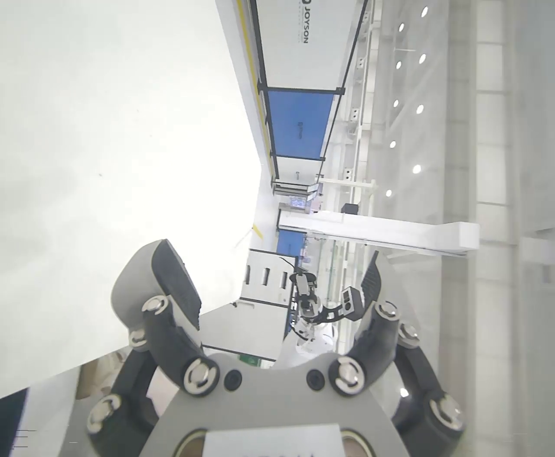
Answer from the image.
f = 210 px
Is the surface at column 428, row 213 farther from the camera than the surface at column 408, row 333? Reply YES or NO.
YES
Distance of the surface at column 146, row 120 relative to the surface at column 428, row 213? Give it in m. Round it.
Around 4.32 m, point to point.
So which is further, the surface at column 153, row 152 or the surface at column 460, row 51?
The surface at column 460, row 51 is deeper.
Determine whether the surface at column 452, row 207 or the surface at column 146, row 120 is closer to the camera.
I'd say the surface at column 146, row 120.
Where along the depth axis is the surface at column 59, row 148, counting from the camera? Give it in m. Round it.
About 0.16 m from the camera.
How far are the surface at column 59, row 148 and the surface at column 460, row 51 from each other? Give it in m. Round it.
~5.52 m
